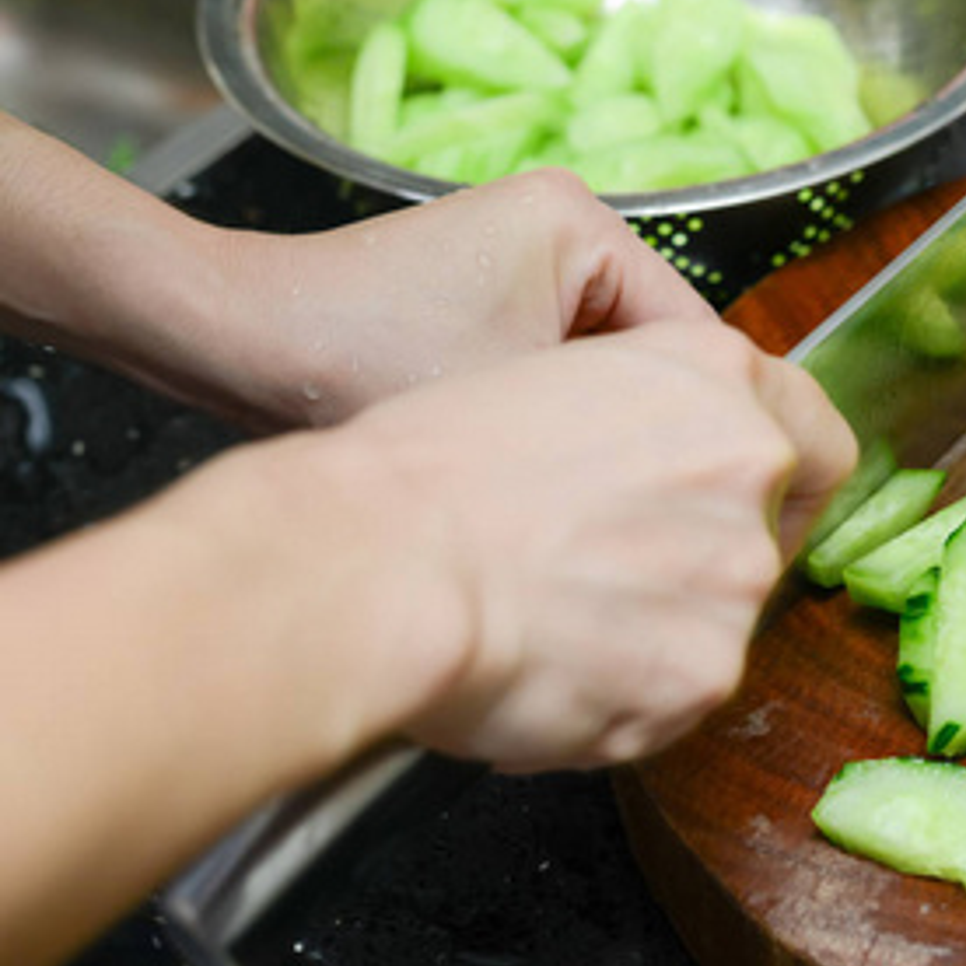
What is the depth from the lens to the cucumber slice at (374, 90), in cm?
73.3
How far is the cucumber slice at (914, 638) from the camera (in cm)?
56.6
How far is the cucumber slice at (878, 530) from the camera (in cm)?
60.4
